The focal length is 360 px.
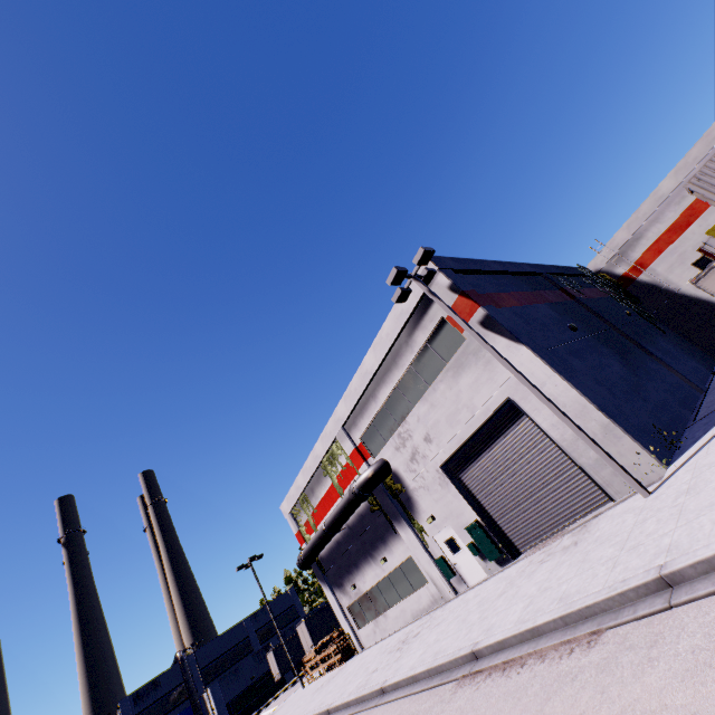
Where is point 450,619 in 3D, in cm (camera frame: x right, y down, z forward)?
(333, 936, 1277)

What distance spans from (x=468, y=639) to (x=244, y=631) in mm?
58899

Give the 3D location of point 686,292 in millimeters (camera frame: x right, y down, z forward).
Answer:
(23612, -4690, 25656)

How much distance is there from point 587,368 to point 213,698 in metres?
54.2

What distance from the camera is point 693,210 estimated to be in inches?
977

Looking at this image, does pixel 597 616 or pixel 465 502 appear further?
pixel 465 502

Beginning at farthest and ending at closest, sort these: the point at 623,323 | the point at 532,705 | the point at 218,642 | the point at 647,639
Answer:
the point at 218,642 > the point at 623,323 > the point at 532,705 > the point at 647,639

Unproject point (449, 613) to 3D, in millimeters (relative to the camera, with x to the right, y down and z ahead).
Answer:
(3539, 9845, 13727)

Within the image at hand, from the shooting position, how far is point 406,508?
18.4 metres

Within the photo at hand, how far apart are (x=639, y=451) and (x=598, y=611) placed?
6.27 metres

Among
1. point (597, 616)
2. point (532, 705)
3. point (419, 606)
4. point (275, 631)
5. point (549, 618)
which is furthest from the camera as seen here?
point (275, 631)

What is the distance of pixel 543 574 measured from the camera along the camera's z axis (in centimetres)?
969

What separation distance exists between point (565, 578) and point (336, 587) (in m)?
20.5

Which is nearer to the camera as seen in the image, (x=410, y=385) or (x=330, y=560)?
(x=410, y=385)

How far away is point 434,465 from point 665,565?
11.4 meters

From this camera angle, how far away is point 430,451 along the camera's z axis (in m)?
16.8

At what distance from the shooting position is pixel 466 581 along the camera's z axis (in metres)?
16.4

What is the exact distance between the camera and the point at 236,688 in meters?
42.9

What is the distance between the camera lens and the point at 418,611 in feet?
62.1

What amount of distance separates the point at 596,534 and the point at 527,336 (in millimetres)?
6670

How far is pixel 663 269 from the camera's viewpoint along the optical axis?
2642 centimetres

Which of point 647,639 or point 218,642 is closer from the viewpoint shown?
point 647,639

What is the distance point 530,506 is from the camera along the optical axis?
13.9 meters
